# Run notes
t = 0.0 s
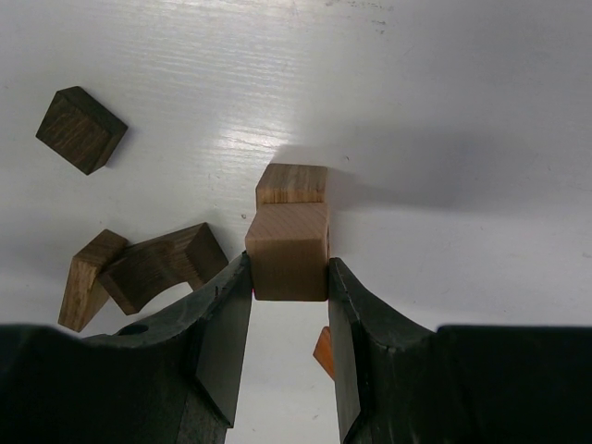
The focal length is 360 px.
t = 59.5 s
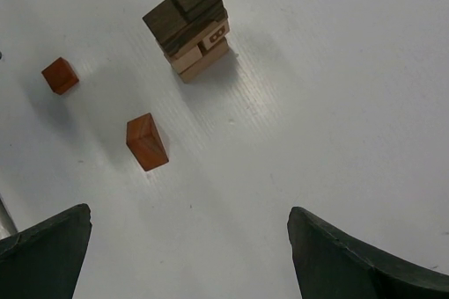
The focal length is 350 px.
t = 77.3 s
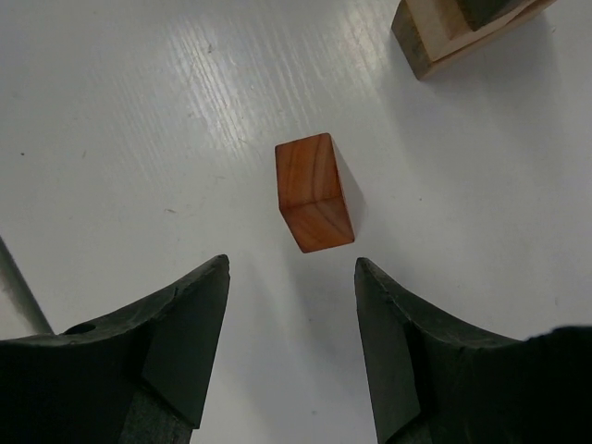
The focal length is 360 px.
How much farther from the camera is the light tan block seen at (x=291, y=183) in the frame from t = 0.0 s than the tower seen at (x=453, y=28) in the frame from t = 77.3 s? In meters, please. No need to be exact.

0.04

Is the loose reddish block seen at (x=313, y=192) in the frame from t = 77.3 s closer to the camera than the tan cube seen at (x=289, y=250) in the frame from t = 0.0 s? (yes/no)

No.

